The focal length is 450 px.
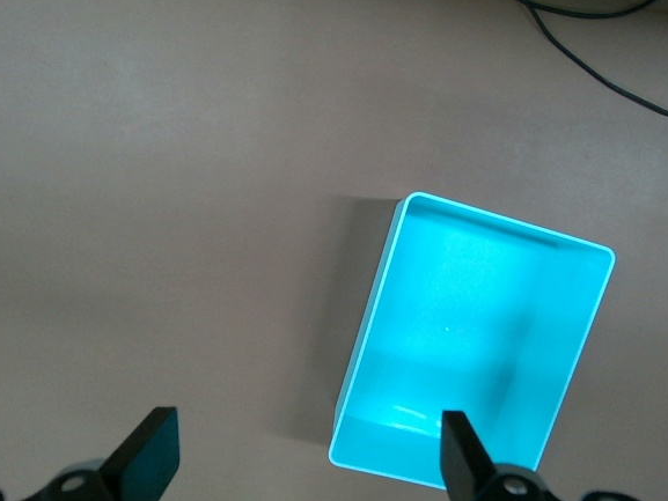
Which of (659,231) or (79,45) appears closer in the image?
(79,45)

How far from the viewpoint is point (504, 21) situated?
536 millimetres

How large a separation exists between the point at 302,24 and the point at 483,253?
1.178 ft

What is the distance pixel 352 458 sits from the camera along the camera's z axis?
502mm

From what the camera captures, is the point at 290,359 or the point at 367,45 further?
the point at 290,359

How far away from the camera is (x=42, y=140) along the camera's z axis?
0.544 m

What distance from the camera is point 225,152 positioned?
551 mm

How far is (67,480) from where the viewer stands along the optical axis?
0.107m

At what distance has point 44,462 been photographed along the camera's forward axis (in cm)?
60.6

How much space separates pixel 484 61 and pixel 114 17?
44.2 cm

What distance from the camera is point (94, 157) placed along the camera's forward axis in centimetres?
54.8

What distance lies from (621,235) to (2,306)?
2.639ft

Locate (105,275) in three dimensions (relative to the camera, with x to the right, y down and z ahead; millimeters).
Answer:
(-289, 32, 570)

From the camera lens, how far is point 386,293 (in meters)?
0.580

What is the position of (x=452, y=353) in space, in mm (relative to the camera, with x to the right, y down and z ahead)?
(158, 138, 595)

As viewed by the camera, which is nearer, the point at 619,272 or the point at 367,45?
the point at 367,45

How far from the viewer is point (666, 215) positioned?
575 mm

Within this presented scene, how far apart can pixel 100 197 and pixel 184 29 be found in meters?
0.226

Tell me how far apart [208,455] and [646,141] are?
2.330 ft

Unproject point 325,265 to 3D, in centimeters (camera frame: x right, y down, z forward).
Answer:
(-1.0, 1.9, 57.4)

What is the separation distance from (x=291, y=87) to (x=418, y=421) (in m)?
0.468
